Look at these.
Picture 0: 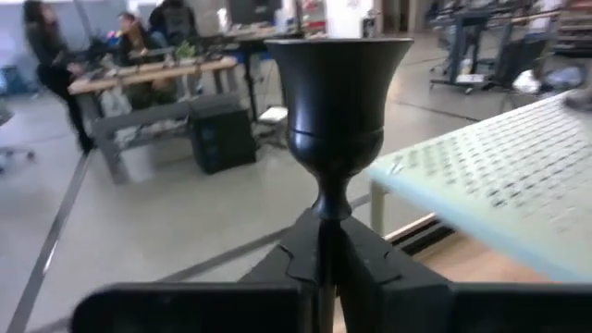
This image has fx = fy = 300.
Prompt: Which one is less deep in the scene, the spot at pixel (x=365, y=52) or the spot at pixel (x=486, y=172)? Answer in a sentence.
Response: Measured from the camera, the closer of the spot at pixel (x=365, y=52) and the spot at pixel (x=486, y=172) is the spot at pixel (x=365, y=52).

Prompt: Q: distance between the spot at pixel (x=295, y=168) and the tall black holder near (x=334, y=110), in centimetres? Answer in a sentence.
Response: As the crow flies, the spot at pixel (x=295, y=168) to the tall black holder near (x=334, y=110) is 234.1 cm.

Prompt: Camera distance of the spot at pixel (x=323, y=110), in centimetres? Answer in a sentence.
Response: In camera coordinates, the spot at pixel (x=323, y=110) has a depth of 8.0 cm.

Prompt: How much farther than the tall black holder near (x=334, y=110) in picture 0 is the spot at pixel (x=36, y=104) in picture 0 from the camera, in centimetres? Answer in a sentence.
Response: The front-to-back separation from the tall black holder near (x=334, y=110) in picture 0 back to the spot at pixel (x=36, y=104) in picture 0 is 478.4 cm.

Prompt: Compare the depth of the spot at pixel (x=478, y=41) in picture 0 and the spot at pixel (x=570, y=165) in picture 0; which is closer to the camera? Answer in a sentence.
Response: Weighing the spot at pixel (x=478, y=41) in picture 0 against the spot at pixel (x=570, y=165) in picture 0 for camera distance, the nearer is the spot at pixel (x=570, y=165) in picture 0.

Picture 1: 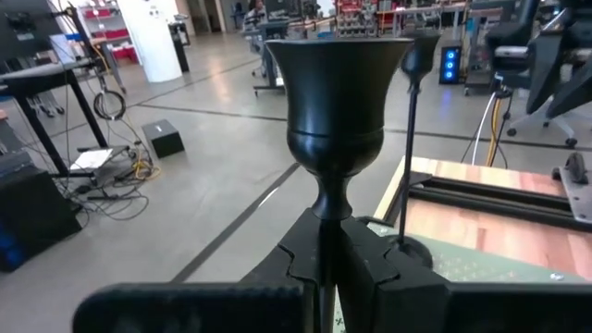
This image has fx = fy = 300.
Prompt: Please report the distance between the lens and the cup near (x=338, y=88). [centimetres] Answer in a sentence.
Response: In camera coordinates, the cup near (x=338, y=88) has a depth of 7.6 cm.

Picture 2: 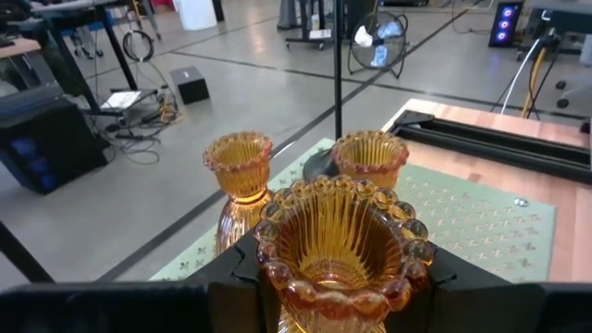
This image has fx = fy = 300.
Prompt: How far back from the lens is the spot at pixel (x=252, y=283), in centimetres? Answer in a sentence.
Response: From where the picture was taken, the spot at pixel (x=252, y=283) is about 5.8 cm away.

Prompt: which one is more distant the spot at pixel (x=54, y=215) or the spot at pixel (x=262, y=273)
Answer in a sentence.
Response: Of the spot at pixel (x=54, y=215) and the spot at pixel (x=262, y=273), the more remote from the camera is the spot at pixel (x=54, y=215).

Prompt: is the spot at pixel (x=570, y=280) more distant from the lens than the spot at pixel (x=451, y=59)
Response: No

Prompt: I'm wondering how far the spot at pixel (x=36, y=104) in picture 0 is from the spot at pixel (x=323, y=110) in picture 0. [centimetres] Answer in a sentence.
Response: A string stretched from the spot at pixel (x=323, y=110) in picture 0 to the spot at pixel (x=36, y=104) in picture 0 would measure 652.2 cm.

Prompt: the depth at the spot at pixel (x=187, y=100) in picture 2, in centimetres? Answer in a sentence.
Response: The spot at pixel (x=187, y=100) in picture 2 is at a depth of 298.7 cm.

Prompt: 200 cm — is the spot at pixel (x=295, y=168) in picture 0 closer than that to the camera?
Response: No

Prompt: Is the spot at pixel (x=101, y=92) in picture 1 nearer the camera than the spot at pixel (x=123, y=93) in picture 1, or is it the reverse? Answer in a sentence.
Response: For the spot at pixel (x=101, y=92) in picture 1 versus the spot at pixel (x=123, y=93) in picture 1, closer to the camera is the spot at pixel (x=101, y=92) in picture 1.

